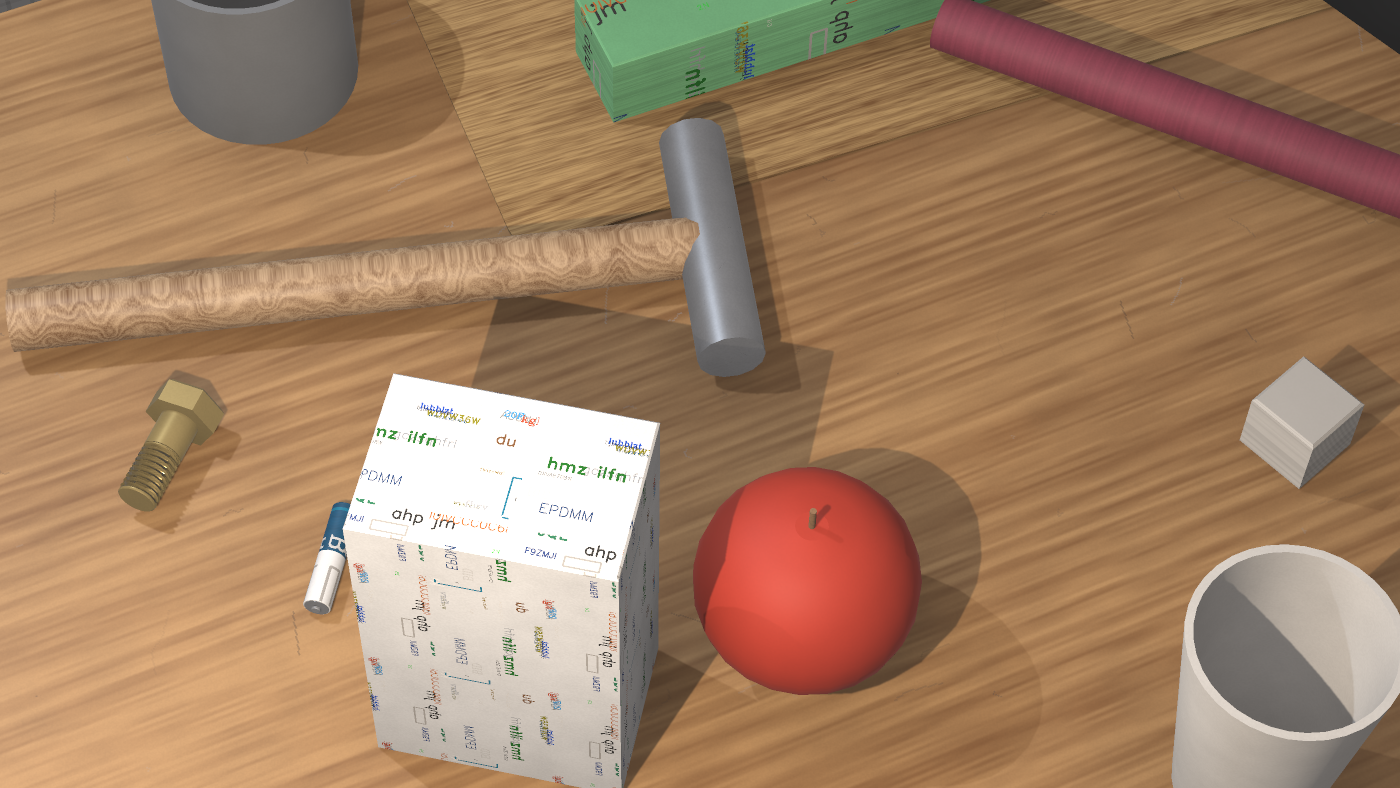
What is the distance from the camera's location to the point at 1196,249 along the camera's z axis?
1206mm

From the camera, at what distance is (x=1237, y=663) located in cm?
105.4

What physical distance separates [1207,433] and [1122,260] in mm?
88

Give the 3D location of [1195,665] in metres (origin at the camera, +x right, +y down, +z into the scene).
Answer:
(0.164, 0.090, 0.980)

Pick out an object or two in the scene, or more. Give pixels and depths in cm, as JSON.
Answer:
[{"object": "battery", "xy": [328, 563], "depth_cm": 110.5}, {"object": "hammer", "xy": [447, 274], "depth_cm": 116.3}]

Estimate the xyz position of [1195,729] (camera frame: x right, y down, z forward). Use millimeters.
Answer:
(169, 114, 1006)

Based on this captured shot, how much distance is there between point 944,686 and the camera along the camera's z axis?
109.2 cm

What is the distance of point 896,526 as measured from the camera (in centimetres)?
105.6

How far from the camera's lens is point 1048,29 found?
1.237 metres

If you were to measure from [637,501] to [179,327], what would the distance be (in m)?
0.282

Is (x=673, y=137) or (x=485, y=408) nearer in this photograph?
(x=485, y=408)

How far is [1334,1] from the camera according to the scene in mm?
1274

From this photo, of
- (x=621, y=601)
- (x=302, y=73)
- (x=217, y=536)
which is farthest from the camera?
(x=302, y=73)

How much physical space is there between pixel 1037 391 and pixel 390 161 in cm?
28.5

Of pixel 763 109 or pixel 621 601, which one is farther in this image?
pixel 763 109

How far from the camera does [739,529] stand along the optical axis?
1.047 metres

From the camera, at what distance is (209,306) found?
3.788ft

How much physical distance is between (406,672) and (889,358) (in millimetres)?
259
